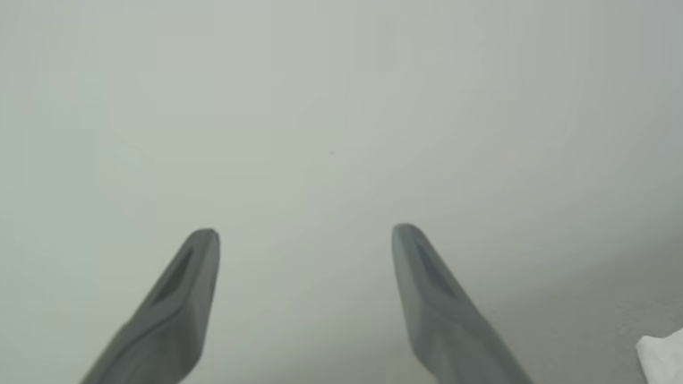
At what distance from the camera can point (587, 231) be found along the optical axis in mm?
572

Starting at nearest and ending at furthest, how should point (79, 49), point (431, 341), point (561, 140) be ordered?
1. point (431, 341)
2. point (79, 49)
3. point (561, 140)

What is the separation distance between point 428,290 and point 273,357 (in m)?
0.548

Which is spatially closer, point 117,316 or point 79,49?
point 79,49

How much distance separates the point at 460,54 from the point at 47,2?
459 mm

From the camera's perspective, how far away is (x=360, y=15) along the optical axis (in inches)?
19.40

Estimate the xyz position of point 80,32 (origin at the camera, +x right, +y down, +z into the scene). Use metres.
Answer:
(-0.286, -0.175, 0.471)

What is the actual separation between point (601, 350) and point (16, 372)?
69.4 cm

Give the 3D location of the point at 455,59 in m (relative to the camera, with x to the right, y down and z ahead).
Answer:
(0.131, -0.152, 0.511)

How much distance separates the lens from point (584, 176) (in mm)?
555

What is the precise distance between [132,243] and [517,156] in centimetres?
48.6

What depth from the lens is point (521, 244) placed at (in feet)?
1.867

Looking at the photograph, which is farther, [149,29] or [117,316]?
[117,316]

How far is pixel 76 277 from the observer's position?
1.752ft

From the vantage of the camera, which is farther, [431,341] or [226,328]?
[226,328]

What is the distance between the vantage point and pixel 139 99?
0.492 metres

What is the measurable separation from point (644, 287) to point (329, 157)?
34.1 centimetres

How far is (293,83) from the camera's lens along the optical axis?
1.651 feet

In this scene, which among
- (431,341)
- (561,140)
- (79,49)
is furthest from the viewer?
(561,140)

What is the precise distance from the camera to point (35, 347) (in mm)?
553

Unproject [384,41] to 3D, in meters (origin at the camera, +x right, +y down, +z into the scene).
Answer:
(0.049, -0.170, 0.501)

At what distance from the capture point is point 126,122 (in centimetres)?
49.6

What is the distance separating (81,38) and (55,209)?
0.667ft
